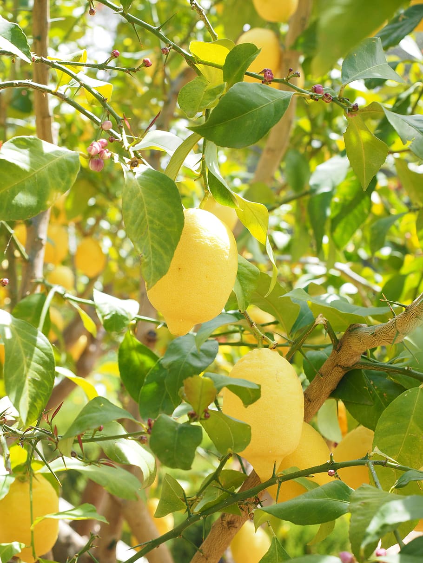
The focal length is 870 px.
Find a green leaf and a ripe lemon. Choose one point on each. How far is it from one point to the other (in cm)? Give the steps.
Green leaf: pixel (152, 219), depth ≈ 61.2 cm
Ripe lemon: pixel (268, 409), depth ≈ 67.0 cm
Offset in the image plane ≈ 16.6 cm
Depth offset = 67.0 − 61.2 = 5.8 cm
Straight-line distance = √(offset in the image plane² + depth offset²) = √(16.6² + 5.8²) = 17.6 cm
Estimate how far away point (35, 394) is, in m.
0.679
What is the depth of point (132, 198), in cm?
60.9
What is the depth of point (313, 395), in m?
0.787
